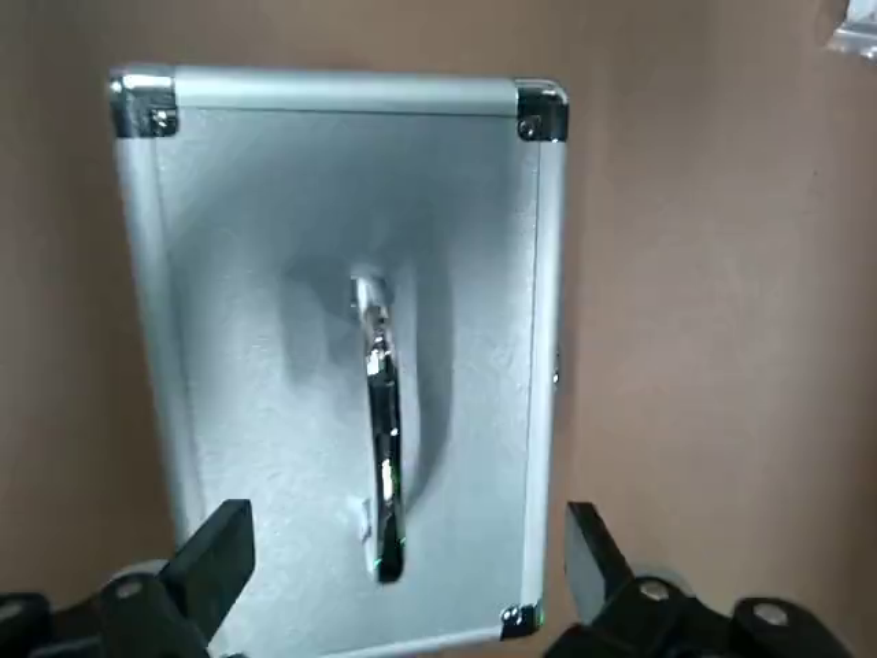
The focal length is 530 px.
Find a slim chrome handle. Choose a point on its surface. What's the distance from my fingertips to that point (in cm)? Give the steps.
Where the fingertips would meet: pixel (412, 509), depth ~ 15.6 cm
Slim chrome handle: pixel (370, 294), depth ~ 18.7 cm
Ahead = object depth - fingertip depth = 18.7 - 15.6 = 3.1 cm
Right of the fingertips ~ -1.6 cm
Down from the fingertips ~ -6.6 cm
Total distance = sqrt(ahead**2 + right**2 + down**2) = sqrt(3.1**2 + (-1.6)**2 + (-6.6)**2) = 7.5 cm
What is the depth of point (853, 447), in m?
0.475
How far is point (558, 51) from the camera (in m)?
0.337
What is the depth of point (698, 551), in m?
0.470
